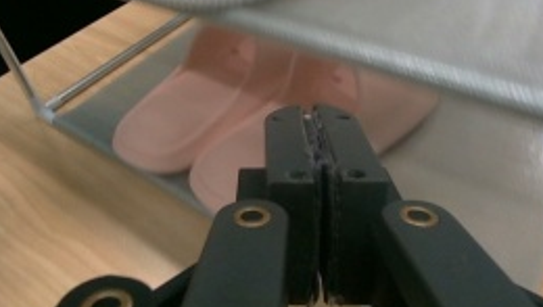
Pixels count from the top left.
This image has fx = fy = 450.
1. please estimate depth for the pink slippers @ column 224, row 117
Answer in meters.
0.381 meters
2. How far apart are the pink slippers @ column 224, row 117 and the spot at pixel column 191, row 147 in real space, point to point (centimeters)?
3.9 centimeters
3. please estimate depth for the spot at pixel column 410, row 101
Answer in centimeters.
36.4 centimeters
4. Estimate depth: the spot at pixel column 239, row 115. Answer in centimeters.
38.3 centimeters
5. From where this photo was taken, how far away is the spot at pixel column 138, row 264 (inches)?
13.0 inches
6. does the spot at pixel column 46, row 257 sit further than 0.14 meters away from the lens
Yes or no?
yes
